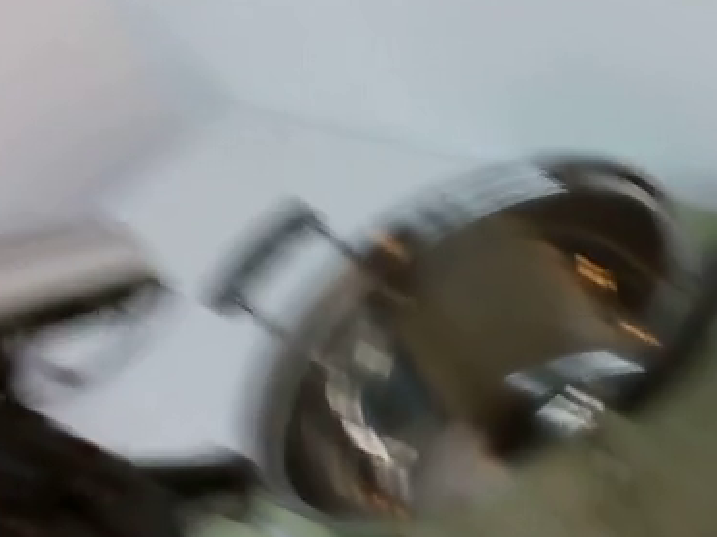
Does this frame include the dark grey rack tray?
No
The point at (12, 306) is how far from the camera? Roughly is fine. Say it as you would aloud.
Thirty-three centimetres
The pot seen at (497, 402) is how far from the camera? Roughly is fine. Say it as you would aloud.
Sixty-four centimetres
